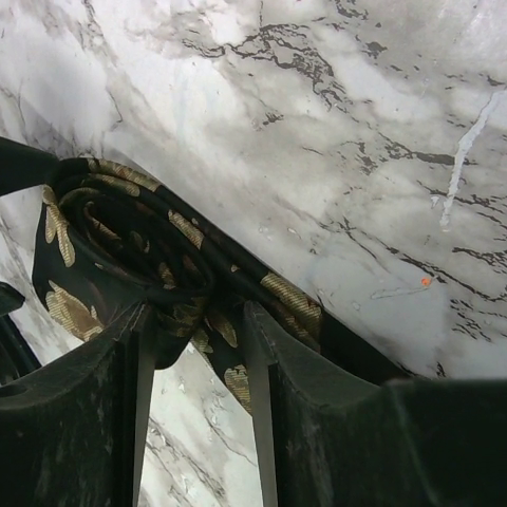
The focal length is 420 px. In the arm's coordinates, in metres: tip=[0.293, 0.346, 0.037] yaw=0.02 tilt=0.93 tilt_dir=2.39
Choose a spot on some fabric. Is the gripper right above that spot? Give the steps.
Fabric: at (120, 243)
Going straight down, the gripper lands at: (198, 310)
Error right in the image ≈ -0.038 m
Error up in the image ≈ 0.020 m
Image right, in the arm's axes = (cos(yaw), sin(yaw)) = (cos(0.02), sin(0.02)) = (1.000, 0.020)
Image up, in the arm's axes = (-sin(yaw), cos(yaw)) = (-0.020, 1.000)
Move = error right × image right + error up × image up = -0.038 × (1.000, 0.020) + 0.020 × (-0.020, 1.000) = (-0.038, 0.019) m
Target = tip + move = (0.293, 0.346) + (-0.038, 0.019) = (0.255, 0.365) m
Length of the move = √((-0.038)² + 0.019²) = 0.042 m
Lined up (within 0.02 m)? 0.042 ≥ 0.02, so no
